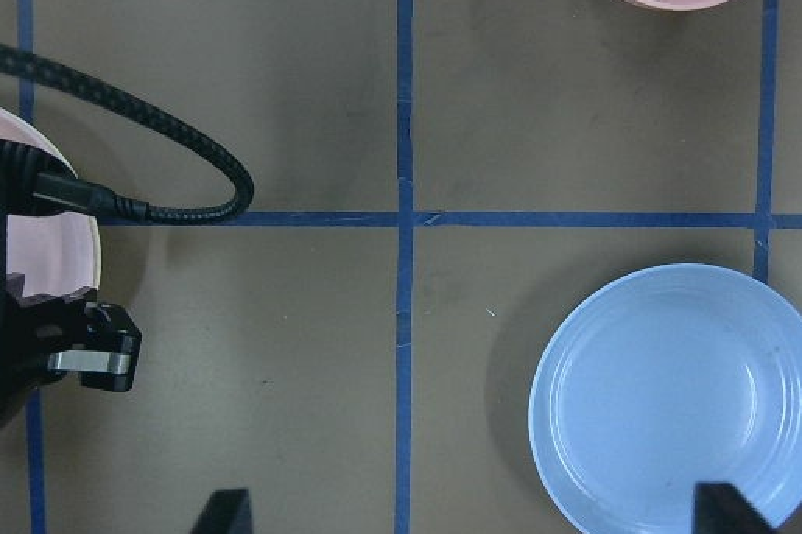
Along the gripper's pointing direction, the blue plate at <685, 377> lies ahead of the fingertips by 32.1 centimetres.
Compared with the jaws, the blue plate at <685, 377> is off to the right.
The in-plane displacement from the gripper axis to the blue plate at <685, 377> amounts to 16.9 centimetres right and 6.9 centimetres down.
